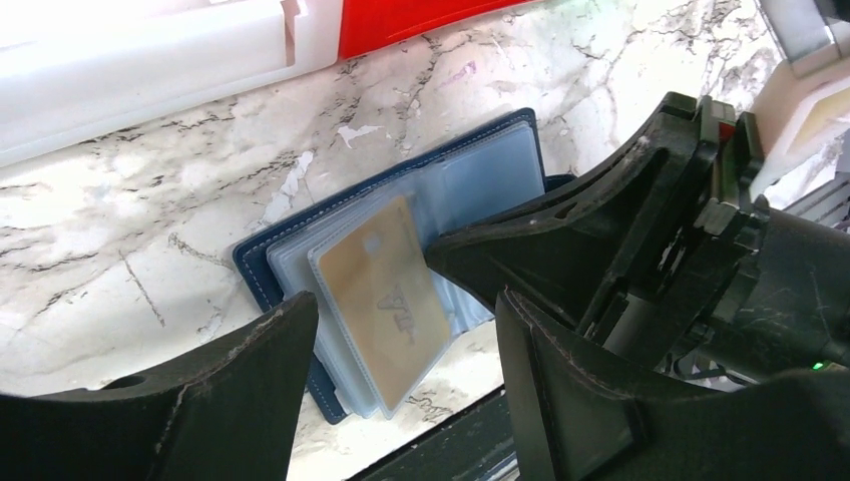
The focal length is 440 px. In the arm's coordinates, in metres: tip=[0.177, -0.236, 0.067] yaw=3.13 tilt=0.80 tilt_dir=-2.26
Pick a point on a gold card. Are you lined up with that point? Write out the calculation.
Gold card: at (376, 275)
Spot straight below the gripper: (361, 270)
Offset right in the picture ~ 0.008 m
Offset up in the picture ~ -0.005 m
Picture right, in the arm's axes = (cos(yaw), sin(yaw)) = (cos(3.13), sin(3.13)) = (-1.000, 0.012)
Picture up, in the arm's axes = (-sin(yaw), cos(yaw)) = (-0.012, -1.000)
Move = offset right * picture right + offset up * picture up = 0.008 * (-1.000, 0.012) + (-0.005) * (-0.012, -1.000) = (-0.008, 0.005) m
Goal = tip + move = (0.177, -0.236) + (-0.008, 0.005) = (0.169, -0.231) m
Distance to move = sqrt((-0.008)**2 + 0.005**2) = 0.009 m
Lined up (within 0.02 m)? 0.009 < 0.02, so yes
